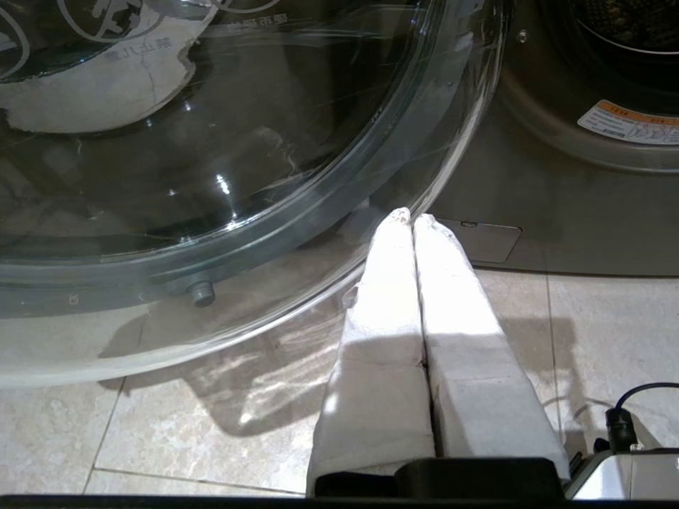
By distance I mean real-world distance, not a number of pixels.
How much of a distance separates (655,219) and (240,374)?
2.150 feet

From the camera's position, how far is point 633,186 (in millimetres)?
564

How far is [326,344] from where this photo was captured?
2.446ft

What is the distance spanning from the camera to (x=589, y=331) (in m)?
0.73

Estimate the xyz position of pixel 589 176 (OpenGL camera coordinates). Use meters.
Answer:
(0.314, 0.098, -0.558)

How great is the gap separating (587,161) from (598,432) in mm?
405

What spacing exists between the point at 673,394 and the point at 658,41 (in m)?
0.51

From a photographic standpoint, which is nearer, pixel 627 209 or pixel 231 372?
pixel 627 209

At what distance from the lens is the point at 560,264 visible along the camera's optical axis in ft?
2.44

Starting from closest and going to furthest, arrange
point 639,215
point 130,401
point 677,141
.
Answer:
1. point 677,141
2. point 639,215
3. point 130,401

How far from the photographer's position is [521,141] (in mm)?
524

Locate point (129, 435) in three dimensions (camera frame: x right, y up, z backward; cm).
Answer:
(-30.9, -26.8, -69.1)

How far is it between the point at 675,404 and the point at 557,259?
0.924 ft

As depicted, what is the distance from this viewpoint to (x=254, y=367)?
73.1 centimetres

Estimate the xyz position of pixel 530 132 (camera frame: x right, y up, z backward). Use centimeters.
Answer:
(21.9, 14.0, -51.4)

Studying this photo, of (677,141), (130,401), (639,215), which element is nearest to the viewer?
(677,141)

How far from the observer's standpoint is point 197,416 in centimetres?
69.8

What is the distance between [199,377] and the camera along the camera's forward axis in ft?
2.39

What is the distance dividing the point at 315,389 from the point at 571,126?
1.675 ft

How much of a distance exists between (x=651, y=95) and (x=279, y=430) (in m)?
0.65

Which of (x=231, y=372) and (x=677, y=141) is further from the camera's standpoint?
(x=231, y=372)

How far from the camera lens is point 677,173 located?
528 millimetres

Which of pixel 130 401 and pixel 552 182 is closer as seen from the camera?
pixel 552 182
